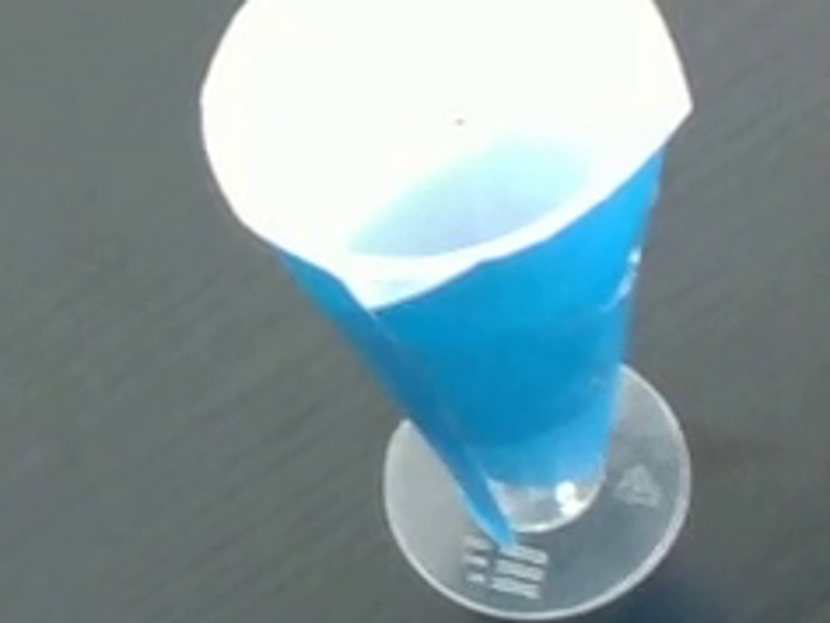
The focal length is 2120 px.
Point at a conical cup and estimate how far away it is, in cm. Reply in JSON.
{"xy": [474, 271], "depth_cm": 25.3}
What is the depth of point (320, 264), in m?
0.258
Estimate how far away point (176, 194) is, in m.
0.424
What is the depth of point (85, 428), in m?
0.403
